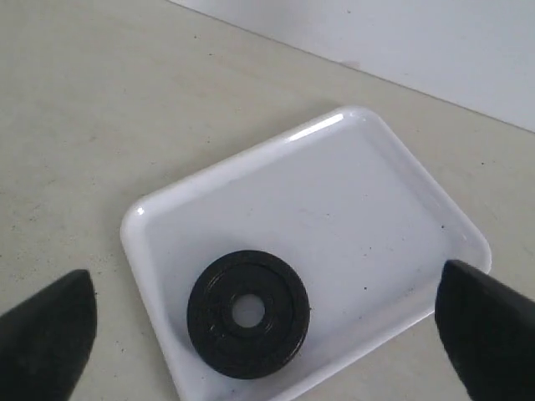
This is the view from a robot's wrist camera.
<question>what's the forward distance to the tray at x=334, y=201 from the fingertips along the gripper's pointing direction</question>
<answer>10 in</answer>
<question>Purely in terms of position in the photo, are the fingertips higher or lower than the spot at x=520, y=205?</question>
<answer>Lower</answer>
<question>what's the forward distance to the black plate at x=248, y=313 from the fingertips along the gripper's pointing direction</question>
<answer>7 in</answer>
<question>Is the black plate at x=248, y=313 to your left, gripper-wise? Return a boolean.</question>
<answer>True</answer>
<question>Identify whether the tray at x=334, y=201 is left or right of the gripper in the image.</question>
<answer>Right</answer>
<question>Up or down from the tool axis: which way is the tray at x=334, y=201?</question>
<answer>Down</answer>
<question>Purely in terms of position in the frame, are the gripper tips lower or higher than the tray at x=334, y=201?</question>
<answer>Lower</answer>
